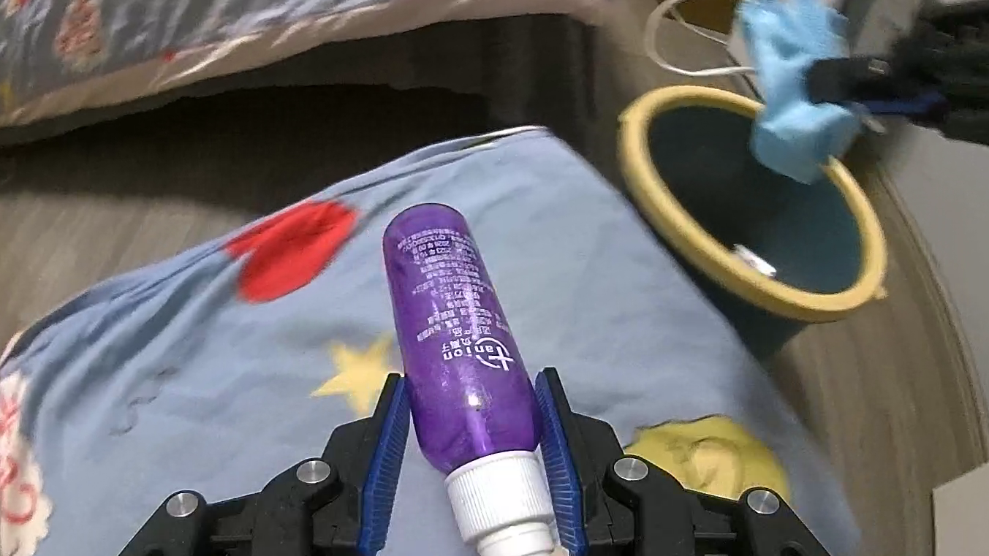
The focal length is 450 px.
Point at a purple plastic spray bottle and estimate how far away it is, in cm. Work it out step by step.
Position in the image: (457, 334)
Endpoints: (417, 442), (539, 412)
Span in the image = √((539 - 417)² + (442 - 412)²) = 126 px
True span ≈ 3.0 cm
Distance = focal length · true span / span in the image = 450 · 3.0 / 126 = 10.7 cm
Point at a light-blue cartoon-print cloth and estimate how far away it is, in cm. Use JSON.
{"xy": [197, 348], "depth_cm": 23.3}
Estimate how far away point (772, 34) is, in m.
0.138
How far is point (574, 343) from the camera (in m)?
0.248
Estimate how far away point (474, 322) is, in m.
0.113
